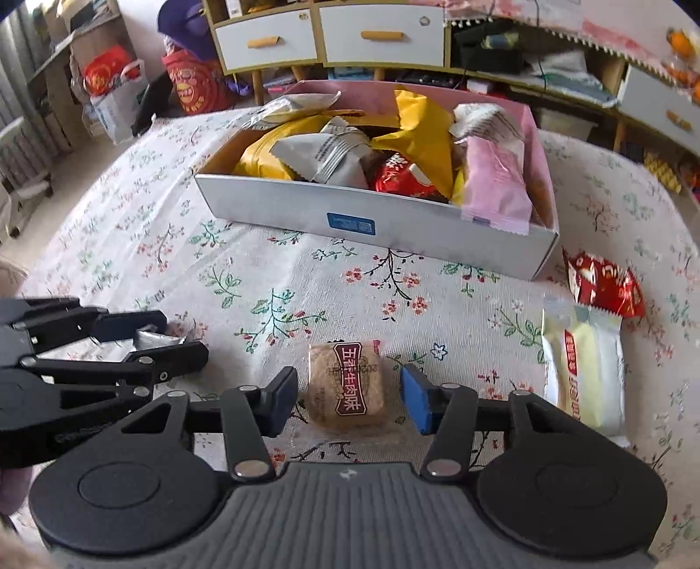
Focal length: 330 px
Quick check: how far is the pale yellow wafer pack at (584, 371) from the spot at pixel (144, 333)? No need to be exact. Not visible? Then just say not visible. Approximately 10 inches.
What distance separates the red foil packet at (603, 284) from the camera? No need to be exact. Not visible? Then just say not visible. Roughly 6 inches from the viewpoint.
Range to the spot at pixel (362, 85)? No need to be exact. Somewhere near 12 inches.
Checking: how far is the spot at pixel (594, 258) from the brown biscuit pack at (347, 390)? No need to be exact. Not visible? Then just say not visible. My estimate is 7 inches.
Give a pixel on a white snack box, and its distance along the optical axis in inches. Not visible? Then just say not visible. (393, 219), 7 inches
